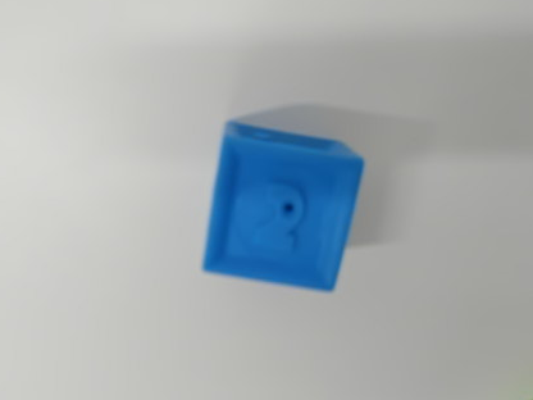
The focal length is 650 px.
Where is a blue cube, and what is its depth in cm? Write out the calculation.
Position in the image: (287, 187)
Edges: (214, 195), (352, 220)
Apparent span = sqrt((352 - 214)**2 + (220 - 195)**2) = 140 px
Actual span ~ 5.4 cm
Distance = focal length * actual span / apparent span = 650 * 5.4 / 140 = 25.1 cm
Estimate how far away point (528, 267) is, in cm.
30.6
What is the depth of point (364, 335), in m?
0.316
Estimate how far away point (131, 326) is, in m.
0.316
